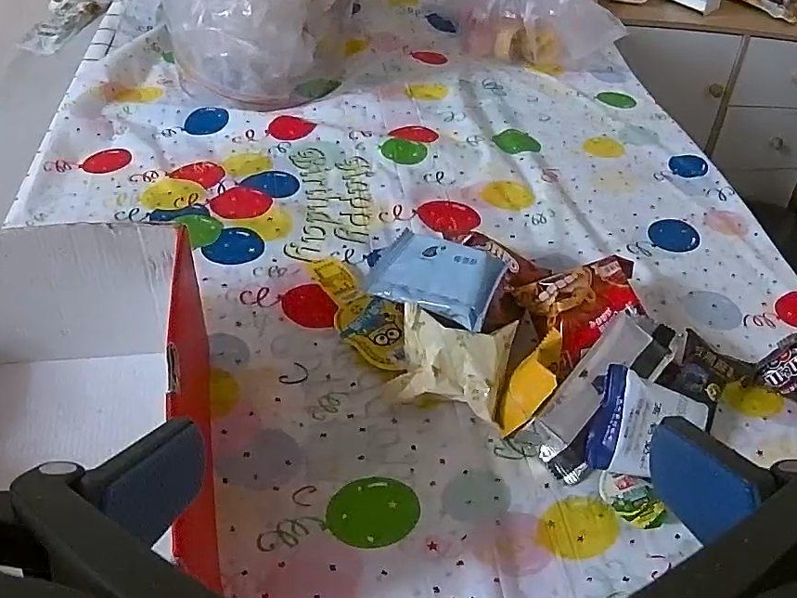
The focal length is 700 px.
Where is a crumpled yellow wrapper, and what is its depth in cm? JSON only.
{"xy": [449, 362], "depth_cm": 40.1}
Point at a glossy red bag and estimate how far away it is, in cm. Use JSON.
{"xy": [576, 303], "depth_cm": 44.4}
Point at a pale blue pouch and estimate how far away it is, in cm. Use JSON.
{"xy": [437, 280], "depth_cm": 43.0}
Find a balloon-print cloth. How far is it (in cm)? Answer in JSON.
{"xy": [529, 158], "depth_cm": 64.4}
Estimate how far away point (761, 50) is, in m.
1.00
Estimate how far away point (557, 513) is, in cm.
37.2
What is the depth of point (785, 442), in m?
0.42
